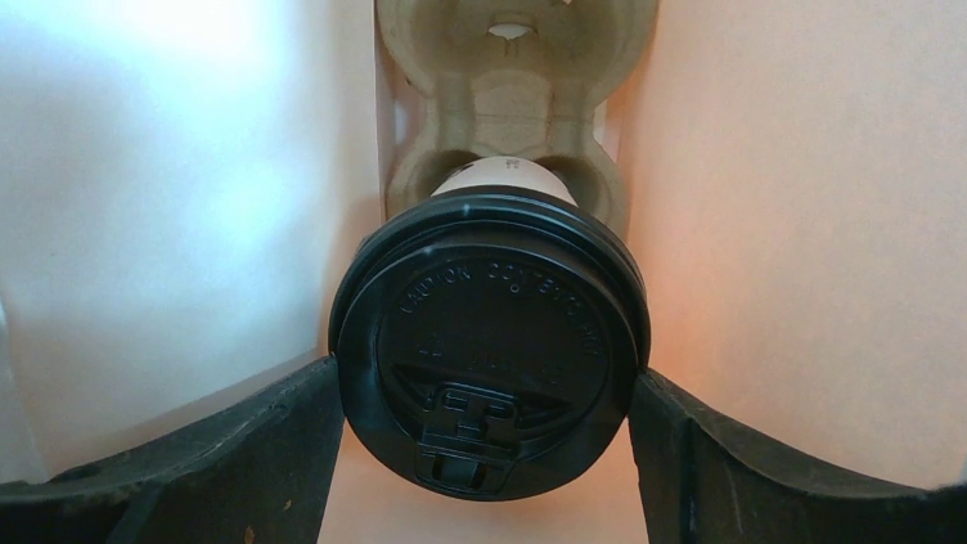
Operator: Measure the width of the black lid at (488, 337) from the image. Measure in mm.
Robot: About 74 mm.
